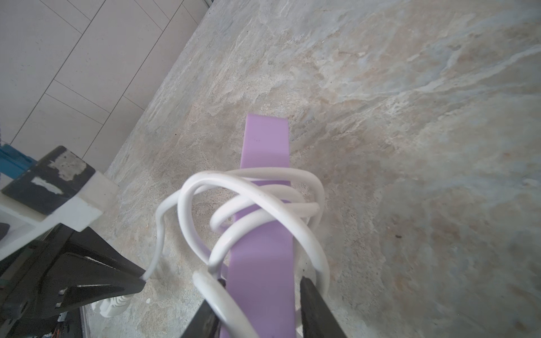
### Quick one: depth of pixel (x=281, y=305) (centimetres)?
8

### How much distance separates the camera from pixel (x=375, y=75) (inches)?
9

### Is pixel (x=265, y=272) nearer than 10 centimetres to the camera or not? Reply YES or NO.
YES

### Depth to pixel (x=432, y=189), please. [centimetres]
15

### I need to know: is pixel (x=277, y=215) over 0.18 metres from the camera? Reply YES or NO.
NO

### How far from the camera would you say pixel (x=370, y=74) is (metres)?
0.22

